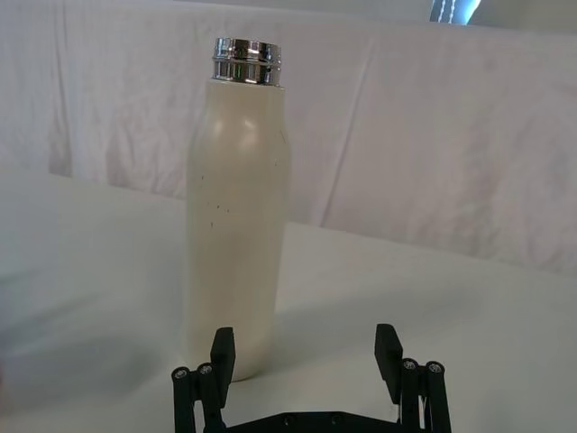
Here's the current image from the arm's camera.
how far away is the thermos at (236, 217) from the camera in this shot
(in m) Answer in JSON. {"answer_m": 0.21}
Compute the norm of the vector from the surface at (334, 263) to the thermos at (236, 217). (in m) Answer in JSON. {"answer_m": 0.26}
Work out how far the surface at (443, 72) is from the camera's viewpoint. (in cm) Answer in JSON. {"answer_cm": 50}
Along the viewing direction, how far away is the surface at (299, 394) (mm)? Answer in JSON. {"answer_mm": 254}
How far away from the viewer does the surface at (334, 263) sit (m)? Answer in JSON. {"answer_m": 0.45}
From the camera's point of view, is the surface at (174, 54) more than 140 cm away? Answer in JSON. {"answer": false}
